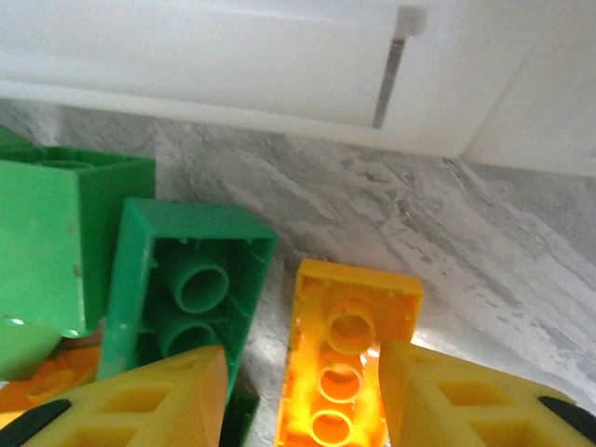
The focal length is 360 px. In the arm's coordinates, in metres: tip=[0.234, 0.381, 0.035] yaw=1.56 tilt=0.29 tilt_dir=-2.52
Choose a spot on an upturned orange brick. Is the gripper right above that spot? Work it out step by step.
Upturned orange brick: at (346, 358)
Where the gripper would land: (308, 342)
Offset right in the image ≈ 0.011 m
Offset up in the image ≈ -0.003 m
Image right, in the arm's axes = (cos(yaw), sin(yaw)) = (cos(1.56), sin(1.56)) = (0.011, 1.000)
Image up, in the arm's axes = (-sin(yaw), cos(yaw)) = (-1.000, 0.011)
Move = offset right · image right + offset up · image up = 0.011 · (0.011, 1.000) + (-0.003) · (-1.000, 0.011) = (0.003, 0.011) m
Goal = tip + move = (0.234, 0.381) + (0.003, 0.011) = (0.237, 0.392) m
Length of the move = √(0.003² + 0.011²) = 0.011 m
Lined up (within 0.02 m)? 0.011 < 0.02, so yes
